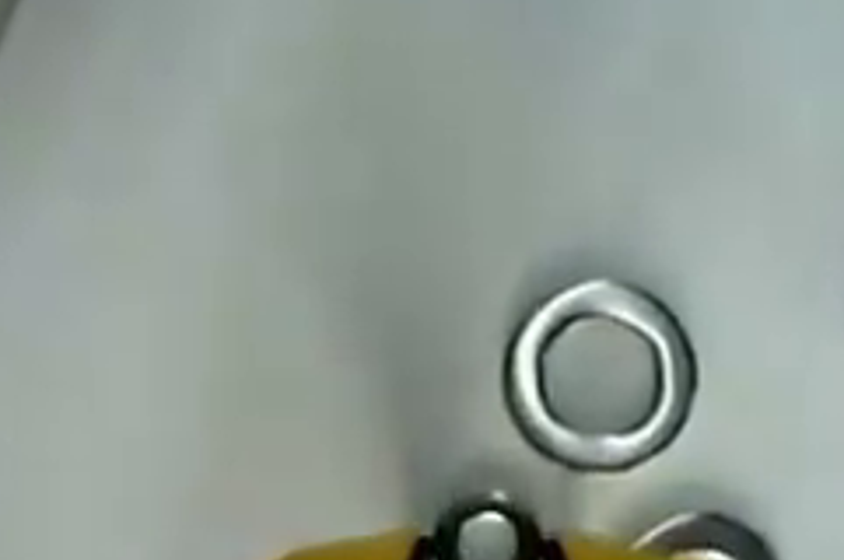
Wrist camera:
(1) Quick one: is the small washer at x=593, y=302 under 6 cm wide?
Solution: Yep.
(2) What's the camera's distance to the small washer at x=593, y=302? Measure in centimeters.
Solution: Estimated at 13.6 cm.
